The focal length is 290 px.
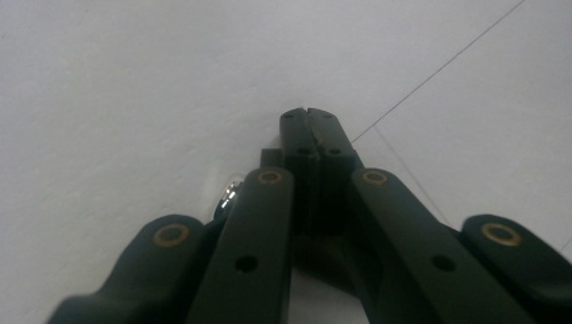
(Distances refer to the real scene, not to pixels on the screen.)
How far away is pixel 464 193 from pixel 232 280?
4.21 inches

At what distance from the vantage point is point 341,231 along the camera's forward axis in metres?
0.088

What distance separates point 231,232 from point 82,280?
0.071 m

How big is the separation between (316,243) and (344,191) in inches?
0.82

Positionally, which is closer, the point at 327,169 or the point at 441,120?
the point at 327,169

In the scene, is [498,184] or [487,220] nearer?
[487,220]

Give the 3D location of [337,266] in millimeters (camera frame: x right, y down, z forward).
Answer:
(17, 34, 95)

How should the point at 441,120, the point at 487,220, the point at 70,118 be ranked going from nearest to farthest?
the point at 487,220 → the point at 70,118 → the point at 441,120

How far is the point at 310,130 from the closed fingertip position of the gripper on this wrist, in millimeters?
17

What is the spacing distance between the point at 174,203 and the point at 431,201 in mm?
98

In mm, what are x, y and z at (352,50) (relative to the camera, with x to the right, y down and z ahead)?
(26, -44, 115)

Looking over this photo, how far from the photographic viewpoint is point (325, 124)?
9.4cm

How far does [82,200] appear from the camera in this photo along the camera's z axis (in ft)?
0.321

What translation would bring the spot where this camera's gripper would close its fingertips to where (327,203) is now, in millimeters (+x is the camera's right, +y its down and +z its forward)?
(7, 17, -22)

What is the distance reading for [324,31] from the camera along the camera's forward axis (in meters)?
0.113

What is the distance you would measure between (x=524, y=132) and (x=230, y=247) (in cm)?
13.4

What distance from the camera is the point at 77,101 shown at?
9.9 cm

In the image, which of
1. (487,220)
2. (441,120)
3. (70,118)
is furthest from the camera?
(441,120)

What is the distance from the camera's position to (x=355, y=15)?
0.379ft

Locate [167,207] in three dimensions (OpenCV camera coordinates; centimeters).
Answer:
(-4.1, 1.6, 10.2)

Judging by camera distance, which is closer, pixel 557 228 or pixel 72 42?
pixel 72 42

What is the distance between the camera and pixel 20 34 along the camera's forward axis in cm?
9.8

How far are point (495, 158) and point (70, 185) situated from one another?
162 millimetres

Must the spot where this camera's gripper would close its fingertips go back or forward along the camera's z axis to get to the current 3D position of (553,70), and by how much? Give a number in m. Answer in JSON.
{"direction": "forward", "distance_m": 0.020}

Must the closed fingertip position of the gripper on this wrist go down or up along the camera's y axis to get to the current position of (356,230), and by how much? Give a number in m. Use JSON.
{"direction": "down", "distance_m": 0.023}

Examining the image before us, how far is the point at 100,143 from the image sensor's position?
100 millimetres

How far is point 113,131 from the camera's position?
10.1 cm
